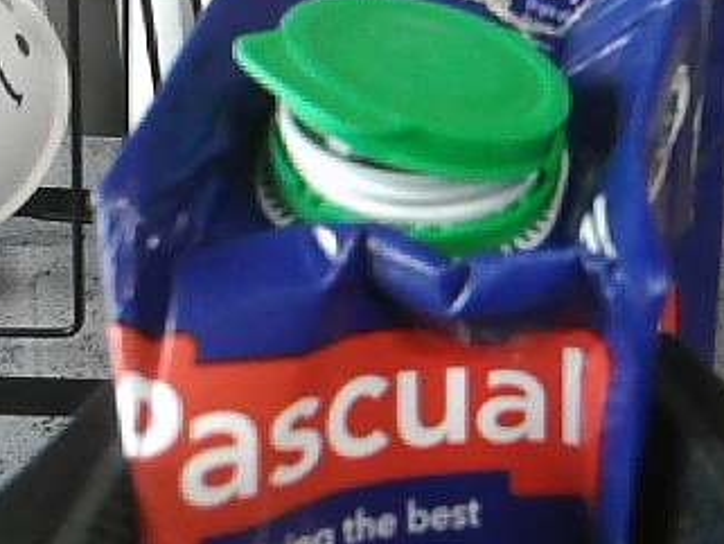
Q1. what is distance of the surface at column 244, row 391 to the camera
A1. 3.4 in

Q2. The surface at column 1, row 109 and the surface at column 686, row 472: distance?
A2. 10.3 in

Q3. How far is the surface at column 598, row 472 from me, looking through this camera?
A3. 3.7 in

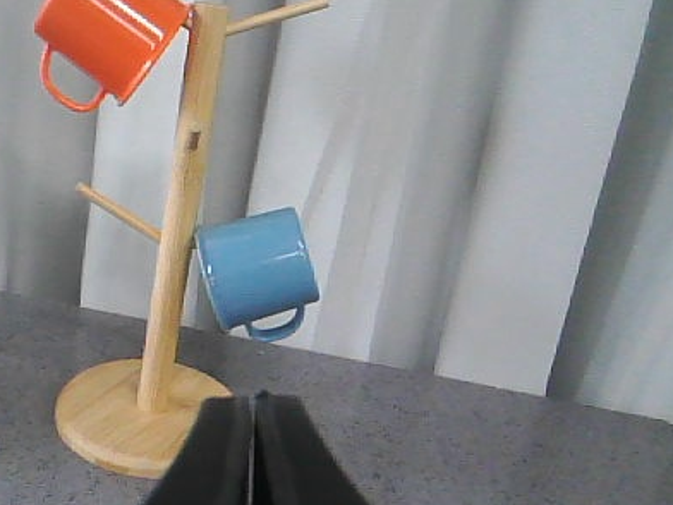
Q4. what is distance of the surface at column 121, row 198 to the camera
A4. 27.5 in

Q5. The surface at column 215, row 33 and the surface at column 581, row 284: distance?
A5. 15.7 in

Q6. How far is the surface at column 581, row 284 from me, looking through this camera?
A6. 28.9 in

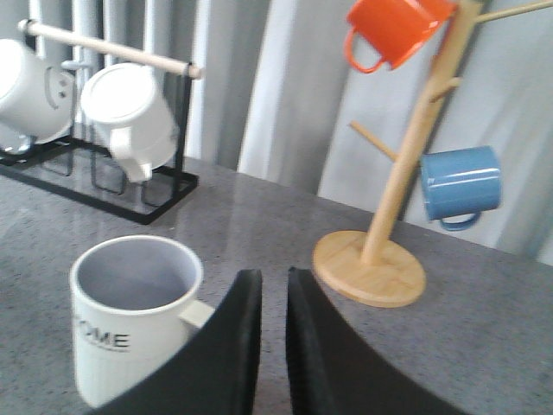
Q7. what is distance of the surface at column 150, row 41 to the camera
A7. 24.9 in

Q8. The surface at column 499, row 156 and the surface at column 16, row 392: distance?
A8. 22.0 in

Q9. How far is the surface at column 229, row 245 from me, looking through this camera?
A9. 19.5 in

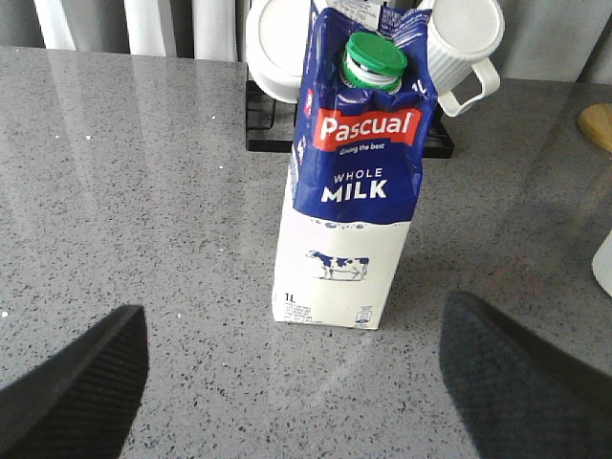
Q10. what is distance of the surface at column 112, row 206 to the camera
A10. 15.7 in

Q11. The surface at column 58, row 185 and the surface at column 98, row 365: distance?
A11. 15.1 in

Q12. How far is the surface at column 198, row 264 from me, looking through this camera?
A12. 14.2 in

